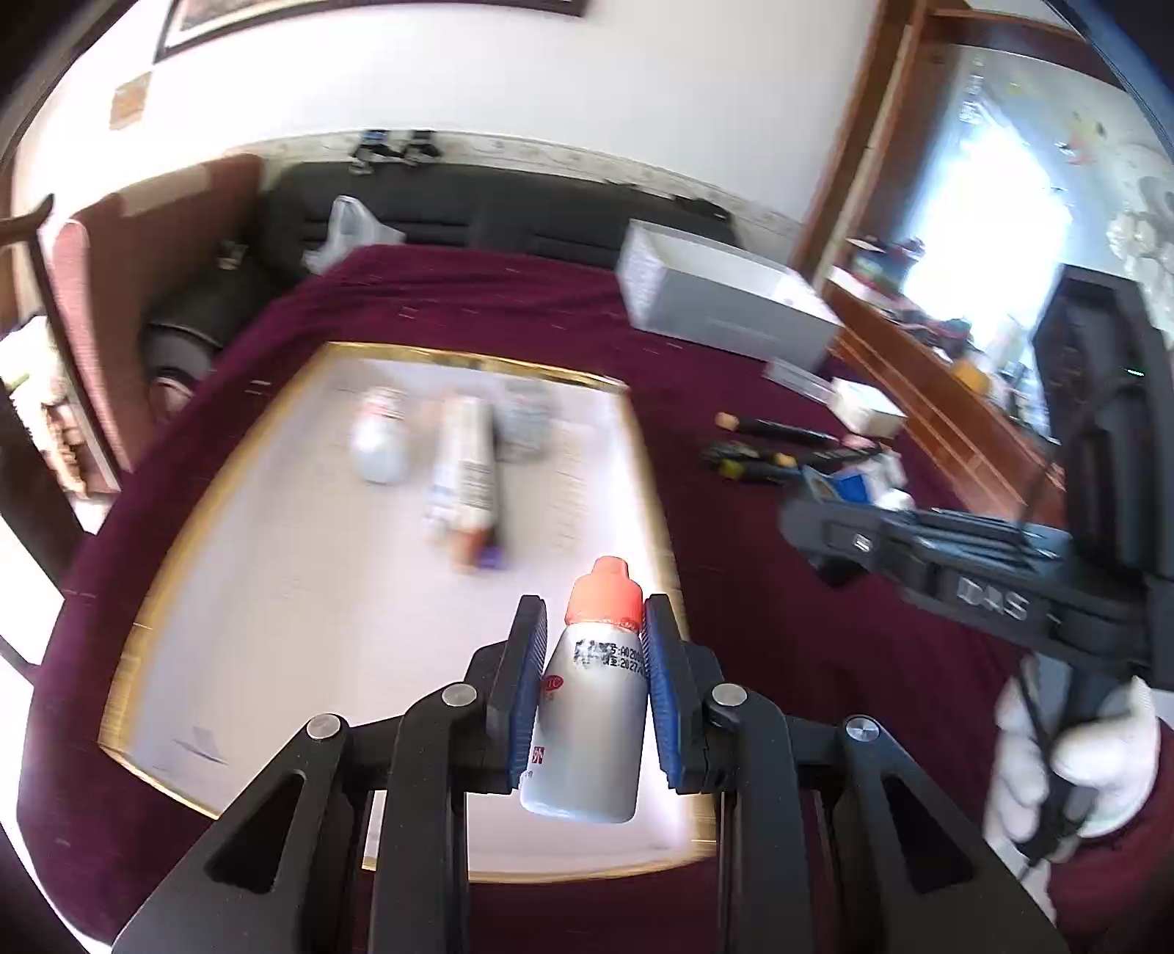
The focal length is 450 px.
### If the long tube at (464,470) and the orange cap at (605,599) were lined up directly in front of the lens without changing how far each is from it, which would stay fully visible, the long tube at (464,470) or the orange cap at (605,599)?
the orange cap

### Which fits the blank to make this true, closer to or farther from: 'the long tube at (464,470) is ___ the camera than the orange cap at (605,599)'?
farther from

